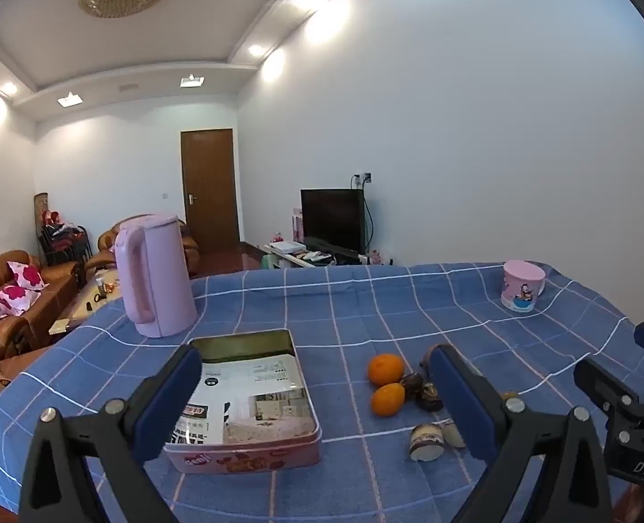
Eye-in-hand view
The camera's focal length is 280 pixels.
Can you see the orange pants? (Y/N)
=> N
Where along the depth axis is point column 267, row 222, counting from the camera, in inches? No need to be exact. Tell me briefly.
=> Estimated at 137 inches.
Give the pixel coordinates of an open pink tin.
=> column 250, row 411
